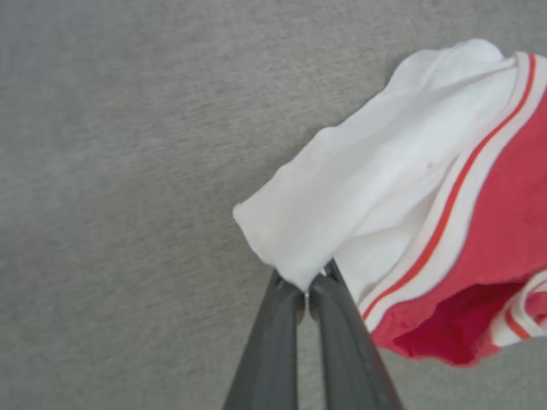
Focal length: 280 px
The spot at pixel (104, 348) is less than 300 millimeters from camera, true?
Yes.

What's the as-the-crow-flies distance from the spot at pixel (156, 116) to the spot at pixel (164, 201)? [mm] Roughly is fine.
About 43 millimeters apart.

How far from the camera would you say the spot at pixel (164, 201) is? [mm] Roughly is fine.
Somewhere near 144 millimeters.

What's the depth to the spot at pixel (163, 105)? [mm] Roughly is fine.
Estimated at 148 millimeters.

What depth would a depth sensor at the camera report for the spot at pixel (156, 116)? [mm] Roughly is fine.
Its depth is about 148 millimeters.

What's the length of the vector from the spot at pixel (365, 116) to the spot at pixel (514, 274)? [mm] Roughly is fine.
Best guess: 124 millimeters.

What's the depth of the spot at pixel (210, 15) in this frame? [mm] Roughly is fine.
Roughly 153 millimeters.

